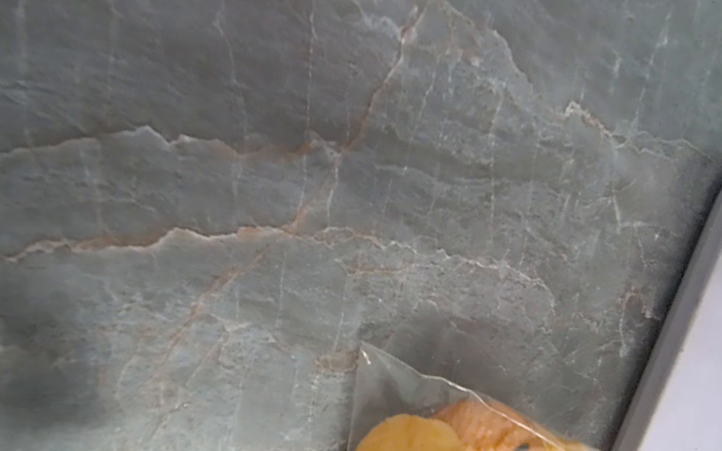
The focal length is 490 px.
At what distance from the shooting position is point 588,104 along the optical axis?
0.580ft

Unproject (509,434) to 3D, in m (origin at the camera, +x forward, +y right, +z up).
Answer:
(0.156, 0.048, -0.064)

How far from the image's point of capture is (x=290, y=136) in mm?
124

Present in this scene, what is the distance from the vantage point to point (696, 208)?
0.719 feet

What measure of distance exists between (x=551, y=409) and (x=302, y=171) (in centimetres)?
13.5

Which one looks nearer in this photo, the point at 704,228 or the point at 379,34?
the point at 379,34

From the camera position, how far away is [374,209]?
0.139 metres

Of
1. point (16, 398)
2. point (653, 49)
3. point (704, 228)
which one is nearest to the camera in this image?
point (16, 398)

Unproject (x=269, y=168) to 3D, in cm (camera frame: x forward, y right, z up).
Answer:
(12.2, -2.3, 1.3)

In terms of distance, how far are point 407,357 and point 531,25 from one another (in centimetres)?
10.3

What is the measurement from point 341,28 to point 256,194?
44mm

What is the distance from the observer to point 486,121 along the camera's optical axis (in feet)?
0.510

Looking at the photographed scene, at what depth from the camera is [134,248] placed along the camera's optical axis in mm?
108

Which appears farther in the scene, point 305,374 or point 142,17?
point 305,374

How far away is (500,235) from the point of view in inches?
6.45

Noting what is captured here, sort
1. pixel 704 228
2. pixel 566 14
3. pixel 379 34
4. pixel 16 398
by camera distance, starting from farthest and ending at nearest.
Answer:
1. pixel 704 228
2. pixel 566 14
3. pixel 379 34
4. pixel 16 398

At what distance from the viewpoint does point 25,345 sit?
0.099 m

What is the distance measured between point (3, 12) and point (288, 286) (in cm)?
8.0

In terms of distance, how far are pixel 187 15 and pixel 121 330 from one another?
0.067 meters

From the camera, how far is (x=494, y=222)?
16.2 cm

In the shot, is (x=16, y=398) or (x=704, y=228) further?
(x=704, y=228)

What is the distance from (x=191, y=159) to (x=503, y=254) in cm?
10.4

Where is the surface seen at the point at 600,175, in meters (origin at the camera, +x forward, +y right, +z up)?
(0.185, 0.086, 0.016)
